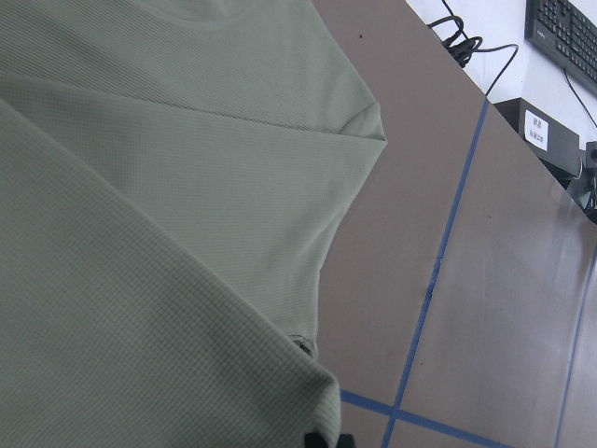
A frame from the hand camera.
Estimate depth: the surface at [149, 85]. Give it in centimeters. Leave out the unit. 30
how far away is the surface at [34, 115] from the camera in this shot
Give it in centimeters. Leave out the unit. 26
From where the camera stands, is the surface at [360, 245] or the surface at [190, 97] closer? surface at [190, 97]
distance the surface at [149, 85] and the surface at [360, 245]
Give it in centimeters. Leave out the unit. 24
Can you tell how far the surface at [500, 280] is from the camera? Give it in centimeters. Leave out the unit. 59
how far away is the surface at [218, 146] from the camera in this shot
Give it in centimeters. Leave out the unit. 33
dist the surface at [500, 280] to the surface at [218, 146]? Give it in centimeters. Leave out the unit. 44
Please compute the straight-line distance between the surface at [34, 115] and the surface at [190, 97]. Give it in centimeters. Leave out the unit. 10
